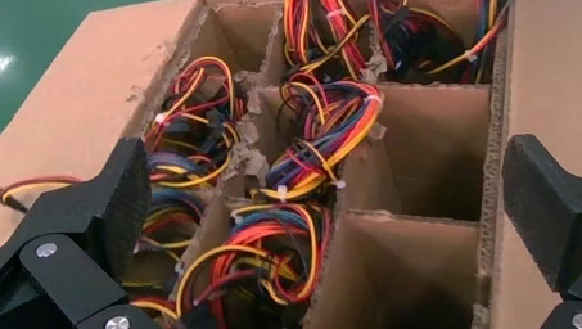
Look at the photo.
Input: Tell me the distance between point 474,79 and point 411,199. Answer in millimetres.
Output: Approximately 117 mm.
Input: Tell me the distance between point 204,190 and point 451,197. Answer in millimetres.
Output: Approximately 197 mm.
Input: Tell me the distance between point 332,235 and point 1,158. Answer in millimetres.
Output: Approximately 272 mm.
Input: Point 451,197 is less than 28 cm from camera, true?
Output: No.
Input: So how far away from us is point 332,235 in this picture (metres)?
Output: Approximately 0.312 m.
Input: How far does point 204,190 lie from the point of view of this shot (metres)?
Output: Approximately 0.363 m.
